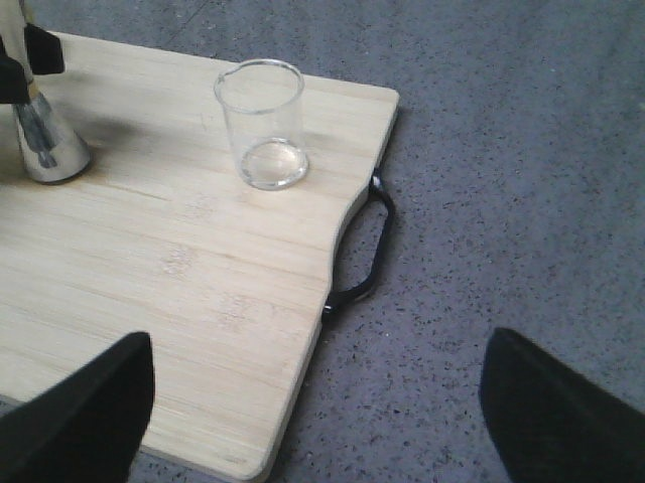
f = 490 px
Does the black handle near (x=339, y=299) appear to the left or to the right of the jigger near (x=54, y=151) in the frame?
right
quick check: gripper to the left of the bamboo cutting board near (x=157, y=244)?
nope
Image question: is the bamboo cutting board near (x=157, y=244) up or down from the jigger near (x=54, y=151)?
down
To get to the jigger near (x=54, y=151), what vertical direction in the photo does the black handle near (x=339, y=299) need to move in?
up
